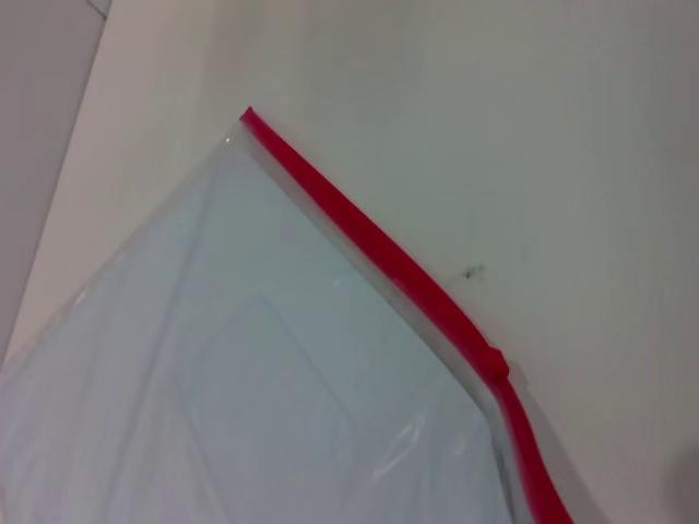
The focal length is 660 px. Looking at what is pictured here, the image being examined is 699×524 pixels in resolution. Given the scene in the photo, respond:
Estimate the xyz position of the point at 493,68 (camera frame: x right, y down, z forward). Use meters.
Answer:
(0.070, -0.092, 0.312)

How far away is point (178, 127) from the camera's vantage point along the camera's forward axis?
0.431 metres

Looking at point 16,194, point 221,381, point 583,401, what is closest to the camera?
point 583,401

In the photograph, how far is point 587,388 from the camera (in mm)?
222

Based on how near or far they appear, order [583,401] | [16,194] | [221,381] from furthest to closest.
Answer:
1. [16,194]
2. [221,381]
3. [583,401]

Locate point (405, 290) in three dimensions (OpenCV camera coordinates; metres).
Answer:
(0.026, 0.011, 0.275)

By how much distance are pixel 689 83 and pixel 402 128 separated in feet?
0.409

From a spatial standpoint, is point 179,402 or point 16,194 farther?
point 16,194

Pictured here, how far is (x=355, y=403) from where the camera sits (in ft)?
0.865

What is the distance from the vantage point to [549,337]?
0.237m

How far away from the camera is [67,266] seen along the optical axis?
1.393 feet

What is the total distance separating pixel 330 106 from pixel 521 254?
0.153m

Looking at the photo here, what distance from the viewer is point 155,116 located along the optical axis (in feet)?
1.483

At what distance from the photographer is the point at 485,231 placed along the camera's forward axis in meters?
0.272

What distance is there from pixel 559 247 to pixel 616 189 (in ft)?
0.098

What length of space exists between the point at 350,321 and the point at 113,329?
0.156 meters

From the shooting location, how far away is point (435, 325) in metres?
0.259

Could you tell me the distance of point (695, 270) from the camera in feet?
0.726

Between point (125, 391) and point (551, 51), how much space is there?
261 mm

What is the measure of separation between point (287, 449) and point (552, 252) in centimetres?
13.0

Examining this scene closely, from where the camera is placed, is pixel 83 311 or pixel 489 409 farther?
pixel 83 311

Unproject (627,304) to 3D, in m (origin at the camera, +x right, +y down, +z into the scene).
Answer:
(0.097, 0.013, 0.228)

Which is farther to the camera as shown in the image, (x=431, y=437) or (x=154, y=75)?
(x=154, y=75)
